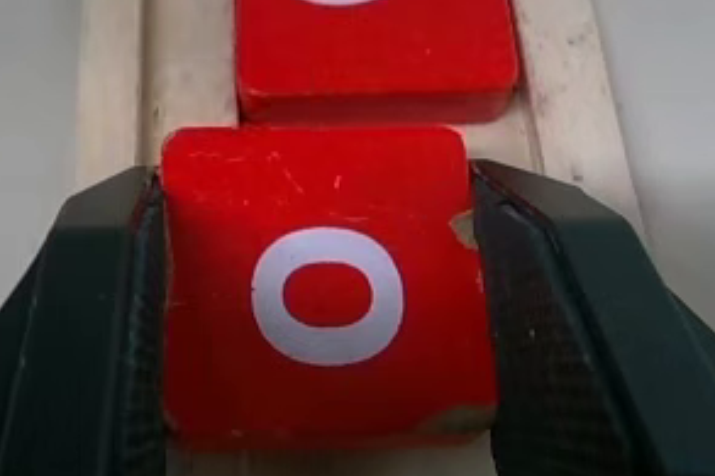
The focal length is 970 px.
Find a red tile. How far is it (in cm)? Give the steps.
Pixel: (325, 306)
Edges: (326, 129), (330, 444)
Size in the image = √((330 − 326)² + (444 − 129)²) = 315 px
Real size ≈ 2.9 cm
Distance = focal length × real size / size in the image = 970 × 2.9 / 315 = 8.9 cm
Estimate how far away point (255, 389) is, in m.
0.09
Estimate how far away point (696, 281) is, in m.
0.10
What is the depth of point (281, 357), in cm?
8.7
